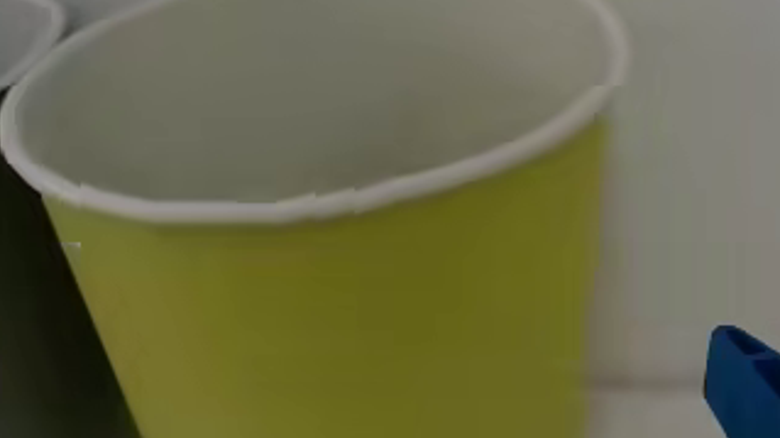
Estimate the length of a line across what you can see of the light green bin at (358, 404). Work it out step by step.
Actual size: about 16.4 cm
Edges: (84, 294), (585, 352)
Size in the image = sqrt((585 - 84)^2 + (352 - 294)^2) = 504 px
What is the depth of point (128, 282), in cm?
26.8
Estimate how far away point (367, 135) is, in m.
0.431
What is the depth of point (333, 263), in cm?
24.4
